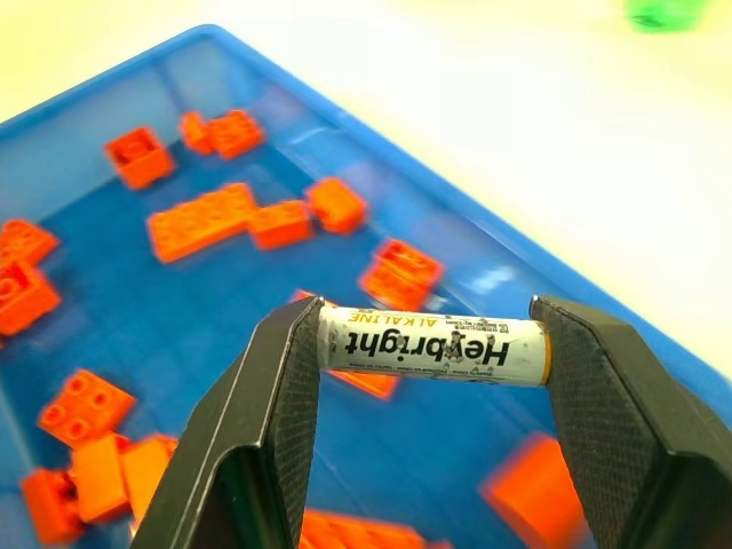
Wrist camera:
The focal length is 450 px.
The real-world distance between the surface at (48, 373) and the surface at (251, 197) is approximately one hundred thirty-six millimetres.
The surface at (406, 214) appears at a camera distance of two hundred thirty-six millimetres.
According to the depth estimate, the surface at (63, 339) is two hundred thirty millimetres from the camera.
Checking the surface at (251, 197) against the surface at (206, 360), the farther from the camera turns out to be the surface at (251, 197).
